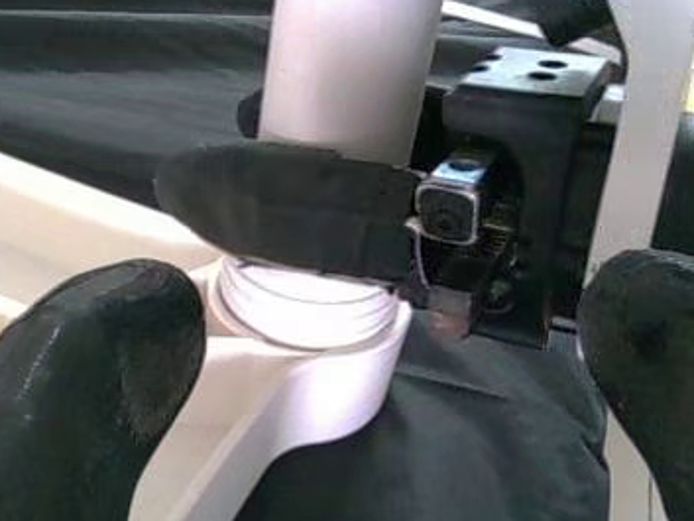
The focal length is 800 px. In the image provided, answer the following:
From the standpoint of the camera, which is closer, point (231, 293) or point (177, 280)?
point (177, 280)

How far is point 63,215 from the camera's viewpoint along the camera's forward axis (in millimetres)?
279

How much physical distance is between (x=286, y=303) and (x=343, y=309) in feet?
0.05

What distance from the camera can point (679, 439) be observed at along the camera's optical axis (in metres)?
0.08

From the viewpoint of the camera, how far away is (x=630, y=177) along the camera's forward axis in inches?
5.67

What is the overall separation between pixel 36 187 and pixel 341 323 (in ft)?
0.44

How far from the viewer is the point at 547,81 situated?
6.33 inches

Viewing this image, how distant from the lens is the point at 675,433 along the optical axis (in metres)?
0.08

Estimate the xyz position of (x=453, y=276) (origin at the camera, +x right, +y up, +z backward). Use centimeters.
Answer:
(2.2, -0.3, -16.2)

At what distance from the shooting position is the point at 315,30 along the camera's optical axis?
0.17 m

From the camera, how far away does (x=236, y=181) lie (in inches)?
6.73

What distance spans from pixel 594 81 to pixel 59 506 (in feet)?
0.43

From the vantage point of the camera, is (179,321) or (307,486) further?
(307,486)

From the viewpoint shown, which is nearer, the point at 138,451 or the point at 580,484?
the point at 138,451

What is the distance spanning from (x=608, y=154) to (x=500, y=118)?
0.072 feet

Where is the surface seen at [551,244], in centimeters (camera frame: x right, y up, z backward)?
(4.1, 0.3, -15.8)

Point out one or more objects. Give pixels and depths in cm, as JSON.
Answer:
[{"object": "threaded collar", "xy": [307, 309], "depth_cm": 21.3}]

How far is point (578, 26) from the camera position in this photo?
146 mm
